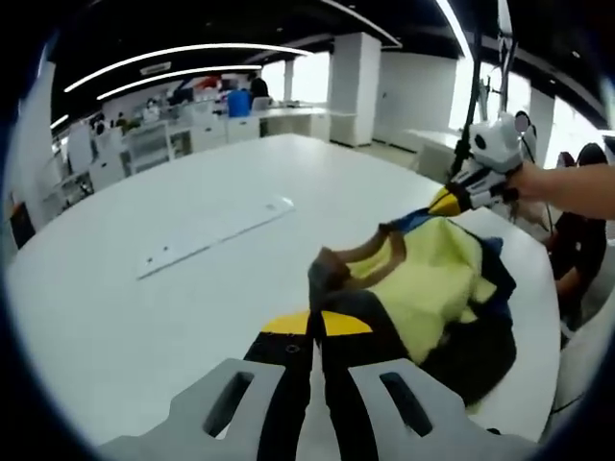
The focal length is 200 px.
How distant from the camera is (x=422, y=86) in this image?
3161 millimetres

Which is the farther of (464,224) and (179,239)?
(464,224)

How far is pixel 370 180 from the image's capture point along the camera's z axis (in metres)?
0.504

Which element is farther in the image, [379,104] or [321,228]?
[379,104]

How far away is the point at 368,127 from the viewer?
3.905 meters

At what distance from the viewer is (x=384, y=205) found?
15.71 inches

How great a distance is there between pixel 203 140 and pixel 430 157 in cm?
230.5

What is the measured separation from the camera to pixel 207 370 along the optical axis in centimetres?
13.2

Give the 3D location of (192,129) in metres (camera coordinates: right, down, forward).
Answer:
(-1.228, -0.978, 1.598)

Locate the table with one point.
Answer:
(115,327)

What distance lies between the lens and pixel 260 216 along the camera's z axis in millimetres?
339

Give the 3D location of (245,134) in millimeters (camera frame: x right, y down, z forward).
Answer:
(-787, -1034, 2033)

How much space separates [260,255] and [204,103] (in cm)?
214.2

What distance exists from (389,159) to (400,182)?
128.04 inches

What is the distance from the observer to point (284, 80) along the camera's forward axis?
495.7 cm

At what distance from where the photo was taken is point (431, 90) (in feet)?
10.036

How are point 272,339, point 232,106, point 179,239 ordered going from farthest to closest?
point 232,106
point 179,239
point 272,339

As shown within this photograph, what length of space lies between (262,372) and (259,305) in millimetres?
155
